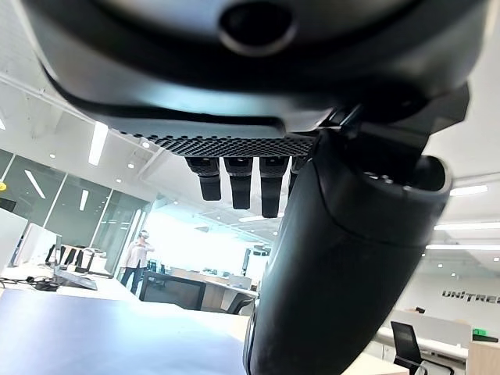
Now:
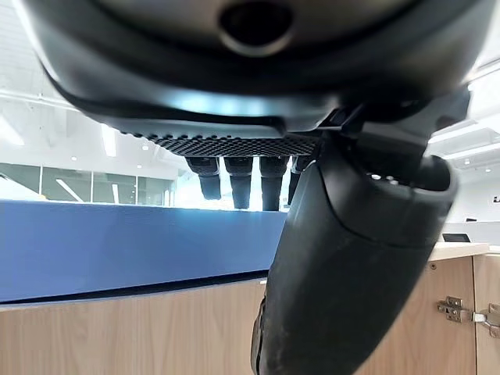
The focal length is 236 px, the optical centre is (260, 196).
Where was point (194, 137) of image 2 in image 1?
on the gripper
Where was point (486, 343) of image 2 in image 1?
out of view
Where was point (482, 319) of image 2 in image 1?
out of view
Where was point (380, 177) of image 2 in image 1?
moved
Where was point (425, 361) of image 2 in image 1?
out of view
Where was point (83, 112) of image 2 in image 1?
on the gripper
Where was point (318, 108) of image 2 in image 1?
on the gripper
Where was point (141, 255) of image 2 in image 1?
out of view
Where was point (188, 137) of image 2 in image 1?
on the gripper
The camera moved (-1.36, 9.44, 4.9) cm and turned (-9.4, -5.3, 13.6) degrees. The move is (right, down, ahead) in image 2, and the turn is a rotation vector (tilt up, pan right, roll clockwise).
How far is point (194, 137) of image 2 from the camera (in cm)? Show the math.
Same point in image 1: it moves with the camera, so can't triangulate
Estimated depth: about 7.6 cm
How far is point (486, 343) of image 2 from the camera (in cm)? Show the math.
Same point in image 1: out of view, so can't triangulate
Estimated depth: about 42.6 cm
